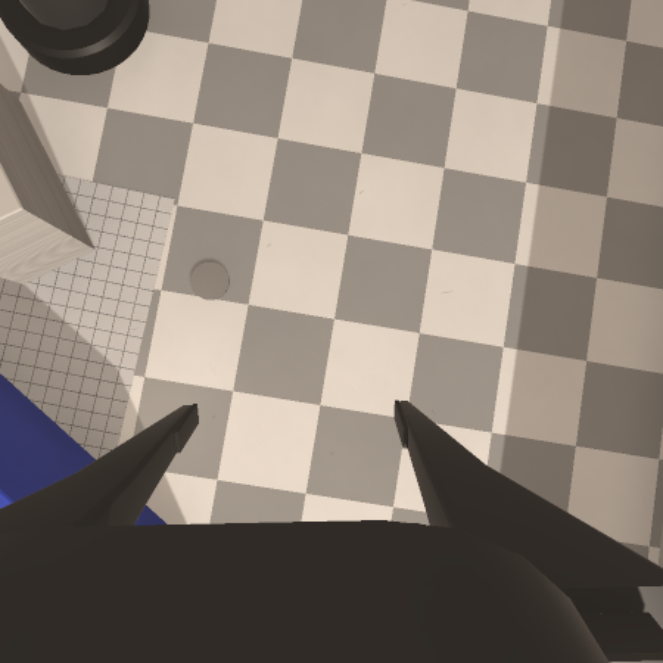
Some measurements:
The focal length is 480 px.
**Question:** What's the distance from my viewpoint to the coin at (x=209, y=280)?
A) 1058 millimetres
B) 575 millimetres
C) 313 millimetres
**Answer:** C

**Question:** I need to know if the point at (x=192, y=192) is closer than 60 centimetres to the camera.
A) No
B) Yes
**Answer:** B

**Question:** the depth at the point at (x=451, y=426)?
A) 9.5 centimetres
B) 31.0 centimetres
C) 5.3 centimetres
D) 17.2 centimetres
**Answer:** B

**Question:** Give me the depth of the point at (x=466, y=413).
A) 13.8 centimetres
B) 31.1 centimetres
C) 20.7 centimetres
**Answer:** B

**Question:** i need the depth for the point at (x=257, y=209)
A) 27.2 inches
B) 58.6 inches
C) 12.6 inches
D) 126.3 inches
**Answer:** C

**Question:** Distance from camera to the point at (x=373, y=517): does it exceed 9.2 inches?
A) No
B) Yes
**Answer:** B

